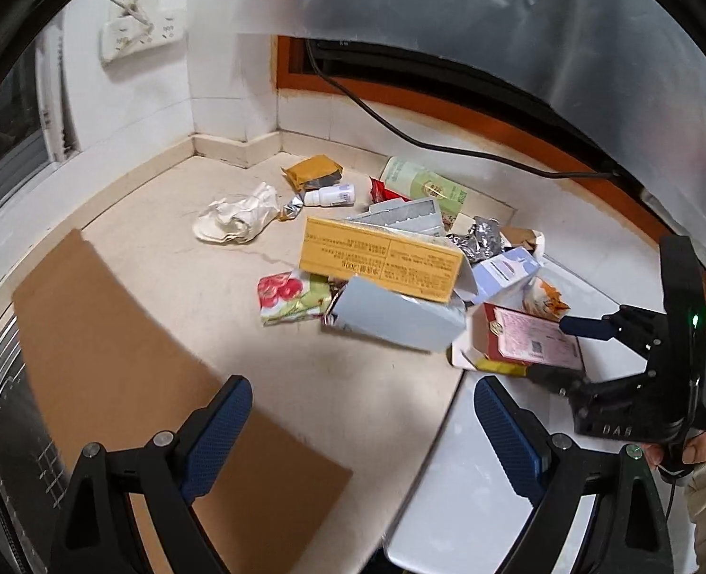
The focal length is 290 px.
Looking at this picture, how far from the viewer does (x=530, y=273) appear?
260mm

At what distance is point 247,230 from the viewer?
277 millimetres

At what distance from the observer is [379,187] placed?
1.025 ft

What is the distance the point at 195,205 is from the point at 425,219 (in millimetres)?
298

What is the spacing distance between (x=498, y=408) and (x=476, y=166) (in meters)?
0.328

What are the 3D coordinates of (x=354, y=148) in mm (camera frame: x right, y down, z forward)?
(2, -206, 401)

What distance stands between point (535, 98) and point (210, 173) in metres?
0.467

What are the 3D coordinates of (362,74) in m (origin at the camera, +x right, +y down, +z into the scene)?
(0.012, -0.297, 0.329)

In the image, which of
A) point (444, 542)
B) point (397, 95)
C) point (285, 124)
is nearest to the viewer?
point (444, 542)

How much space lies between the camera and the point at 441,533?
0.134 m

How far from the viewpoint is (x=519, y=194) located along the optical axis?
0.315 metres

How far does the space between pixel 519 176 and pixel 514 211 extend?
5.0 centimetres

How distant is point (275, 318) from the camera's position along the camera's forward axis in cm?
22.3

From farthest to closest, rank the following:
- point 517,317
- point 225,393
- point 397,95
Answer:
point 397,95
point 517,317
point 225,393

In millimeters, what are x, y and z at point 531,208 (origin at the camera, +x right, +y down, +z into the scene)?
(226, -103, 315)

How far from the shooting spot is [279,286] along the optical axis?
0.753 feet

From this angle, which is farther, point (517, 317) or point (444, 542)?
point (517, 317)

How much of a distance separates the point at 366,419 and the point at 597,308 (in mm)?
338

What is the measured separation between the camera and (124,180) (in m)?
0.352

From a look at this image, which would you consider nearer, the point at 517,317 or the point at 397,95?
the point at 517,317

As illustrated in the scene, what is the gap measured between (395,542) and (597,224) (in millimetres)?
396

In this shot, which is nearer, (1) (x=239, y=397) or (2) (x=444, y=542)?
(1) (x=239, y=397)

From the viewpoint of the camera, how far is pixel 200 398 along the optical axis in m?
0.175
